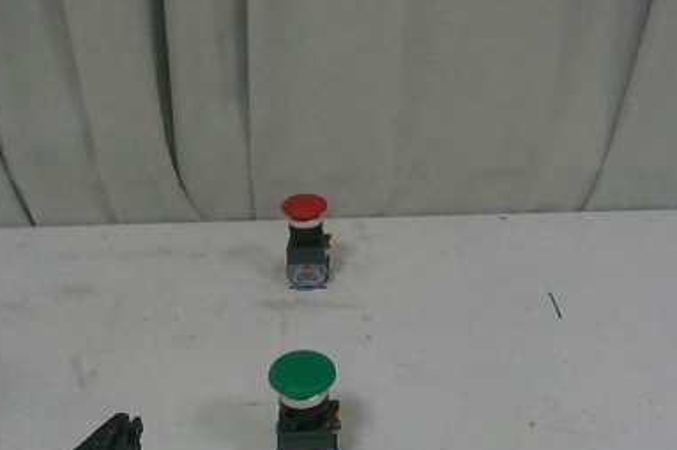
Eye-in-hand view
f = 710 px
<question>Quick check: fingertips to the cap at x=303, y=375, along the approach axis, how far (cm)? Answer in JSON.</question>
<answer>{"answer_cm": 23.9}</answer>
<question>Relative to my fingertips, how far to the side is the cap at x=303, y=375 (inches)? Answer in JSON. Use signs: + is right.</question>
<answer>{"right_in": -1.2}</answer>
